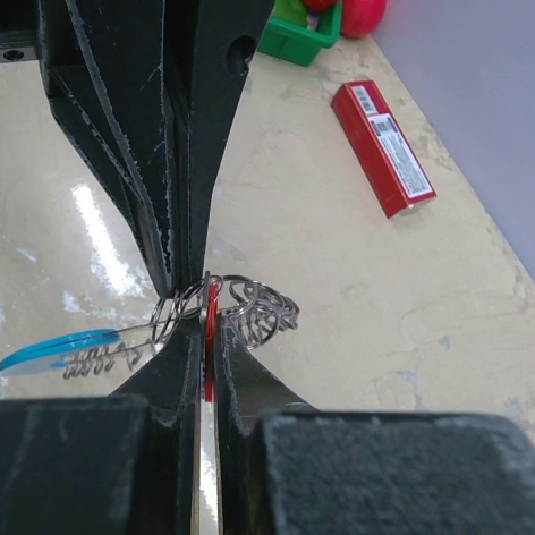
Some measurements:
Determine the physical width of the long red box.
A: 34 mm
B: 112 mm
C: 203 mm
D: 62 mm
D

